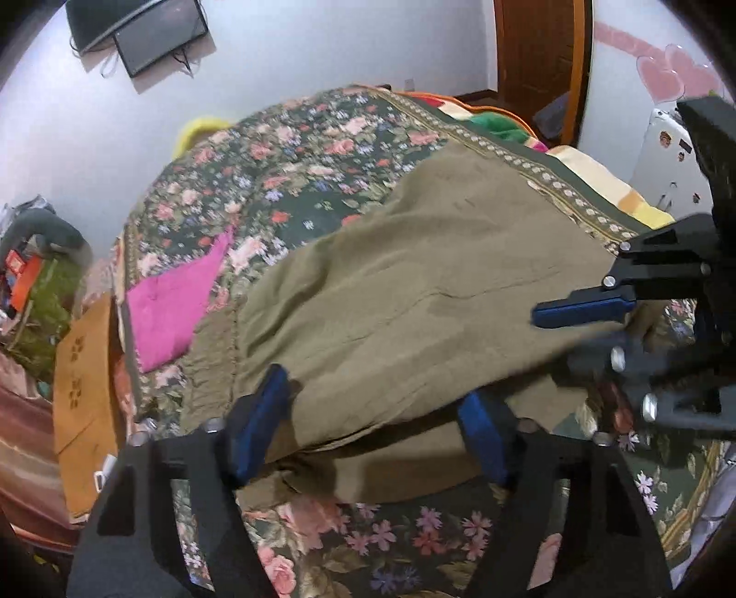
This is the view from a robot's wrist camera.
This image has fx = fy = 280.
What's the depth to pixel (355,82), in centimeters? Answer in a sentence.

Seen from the camera, pixel (355,82) lies at a depth of 128.3 cm.

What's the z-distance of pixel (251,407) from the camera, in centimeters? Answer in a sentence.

The depth of pixel (251,407) is 8.3 cm.

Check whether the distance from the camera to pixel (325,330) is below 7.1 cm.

no

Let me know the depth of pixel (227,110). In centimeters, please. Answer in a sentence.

Along the camera's viewing axis, pixel (227,110) is 103.3 cm out.

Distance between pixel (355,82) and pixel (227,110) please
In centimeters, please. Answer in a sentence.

The direct distance between pixel (355,82) and pixel (227,110) works out to 73.4 cm.

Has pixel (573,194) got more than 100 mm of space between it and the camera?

yes

